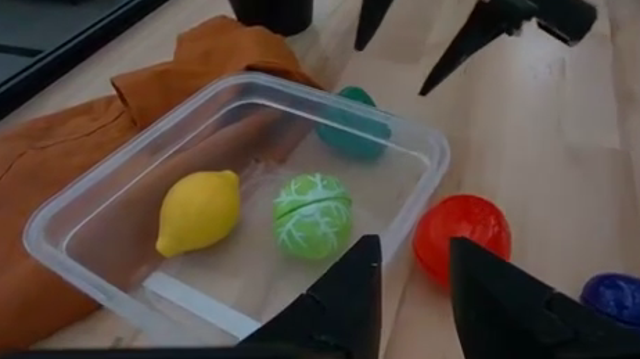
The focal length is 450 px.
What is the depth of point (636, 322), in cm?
22.0
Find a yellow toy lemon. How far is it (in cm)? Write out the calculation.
Location: (201, 201)
Edge pixels: (161, 214), (238, 214)
Apparent size = 238 - 161 = 77 px
Physical size ~ 4.4 cm
Distance = focal length * physical size / apparent size = 450 * 4.4 / 77 = 25.7 cm
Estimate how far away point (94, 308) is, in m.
0.260
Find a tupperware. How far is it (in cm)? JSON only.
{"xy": [198, 297], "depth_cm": 26.4}
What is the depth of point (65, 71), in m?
0.448
